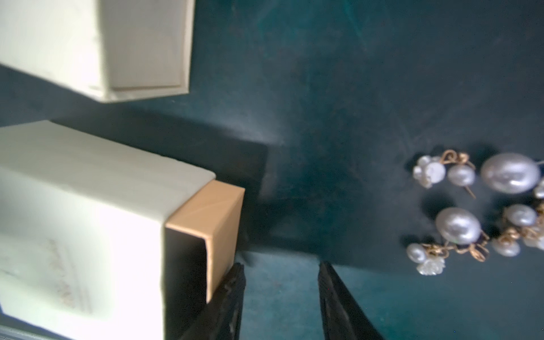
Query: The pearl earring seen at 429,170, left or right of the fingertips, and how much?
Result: 6 centimeters right to line up with the pearl earring seen at 429,170.
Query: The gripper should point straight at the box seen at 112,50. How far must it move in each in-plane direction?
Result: Move 4 centimeters left and 9 centimeters up.
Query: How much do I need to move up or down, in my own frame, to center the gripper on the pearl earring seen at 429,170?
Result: 5 centimeters up relative to the gripper axis.
